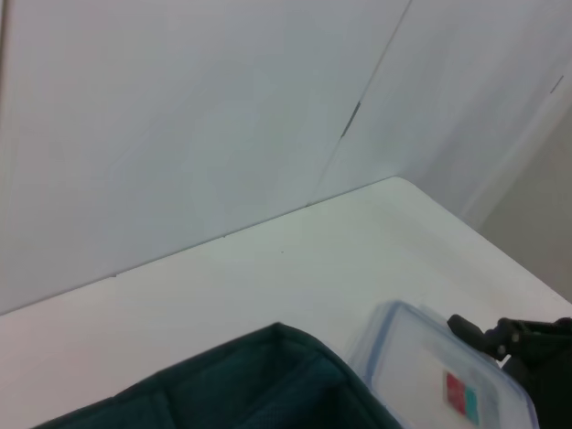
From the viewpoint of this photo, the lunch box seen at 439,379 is 54.7 centimeters away.
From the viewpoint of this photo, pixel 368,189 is 77.7 centimeters away.
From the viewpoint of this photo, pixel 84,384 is 39.9 centimeters away.
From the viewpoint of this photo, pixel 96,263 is 45.5 centimeters away.
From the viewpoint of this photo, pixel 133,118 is 37.4 centimeters away.
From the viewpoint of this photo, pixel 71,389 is 39.3 centimeters away.
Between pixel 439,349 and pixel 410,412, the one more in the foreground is pixel 410,412.
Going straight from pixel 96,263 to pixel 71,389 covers 10.3 centimeters.
